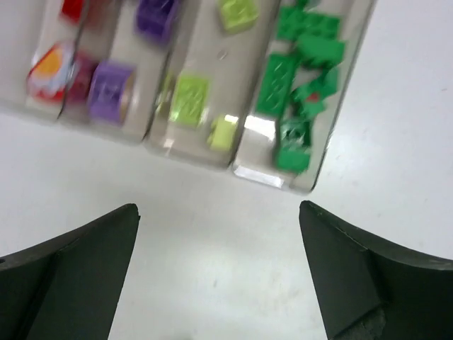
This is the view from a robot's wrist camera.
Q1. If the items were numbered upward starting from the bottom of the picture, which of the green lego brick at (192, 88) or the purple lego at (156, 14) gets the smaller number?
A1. The green lego brick.

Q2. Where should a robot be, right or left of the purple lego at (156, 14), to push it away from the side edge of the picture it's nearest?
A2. Left.

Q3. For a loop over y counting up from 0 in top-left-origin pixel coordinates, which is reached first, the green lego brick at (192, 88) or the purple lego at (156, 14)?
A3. The purple lego.

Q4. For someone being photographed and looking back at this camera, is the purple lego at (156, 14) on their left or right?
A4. Right.

